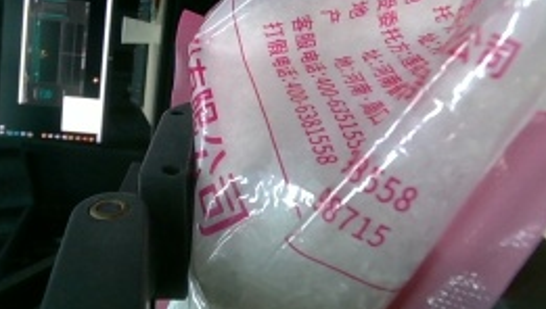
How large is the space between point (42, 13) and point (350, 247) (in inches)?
67.14

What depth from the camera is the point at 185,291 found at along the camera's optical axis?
0.269 feet

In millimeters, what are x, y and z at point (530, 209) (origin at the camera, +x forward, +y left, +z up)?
(65, -35, -8)

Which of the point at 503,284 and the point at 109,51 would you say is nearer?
the point at 503,284

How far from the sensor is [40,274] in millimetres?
69

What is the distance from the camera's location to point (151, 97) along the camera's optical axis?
4.180 ft

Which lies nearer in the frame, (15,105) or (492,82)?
(492,82)

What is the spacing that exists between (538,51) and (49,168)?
1877 mm

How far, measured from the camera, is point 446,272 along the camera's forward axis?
0.221 ft

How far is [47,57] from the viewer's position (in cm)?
152.3

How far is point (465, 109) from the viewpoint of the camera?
65 millimetres

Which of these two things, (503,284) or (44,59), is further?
(44,59)

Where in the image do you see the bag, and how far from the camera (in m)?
(427, 130), 0.066 m

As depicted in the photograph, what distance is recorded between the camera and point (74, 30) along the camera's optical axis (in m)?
1.521

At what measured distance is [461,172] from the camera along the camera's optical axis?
2.57 inches

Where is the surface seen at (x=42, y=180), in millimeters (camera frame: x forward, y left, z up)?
(1719, 901, -102)

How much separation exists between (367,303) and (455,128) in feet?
0.096
